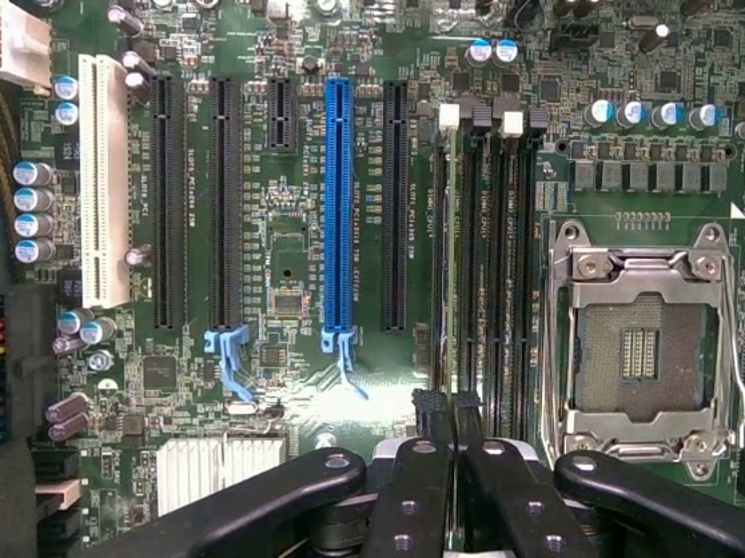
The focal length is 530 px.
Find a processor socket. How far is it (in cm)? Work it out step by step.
Pixel: (648, 346)
Edges: (544, 347), (738, 353)
Span in pixels = √((738 - 544)² + (353 - 347)²) = 194 px
Actual span ≈ 7.7 cm
Distance = focal length × actual span / span in pixels = 530 × 7.7 / 194 = 21.0 cm
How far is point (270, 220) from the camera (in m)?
0.20
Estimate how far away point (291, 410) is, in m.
0.20
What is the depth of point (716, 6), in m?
0.20
